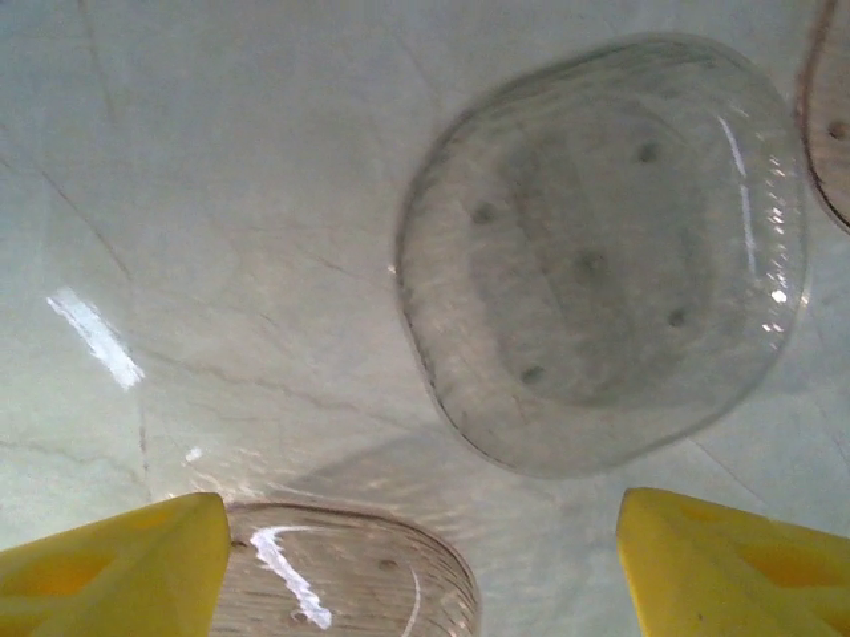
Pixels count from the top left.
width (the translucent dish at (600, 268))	16.0 centimeters.
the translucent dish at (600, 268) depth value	19.5 centimeters.
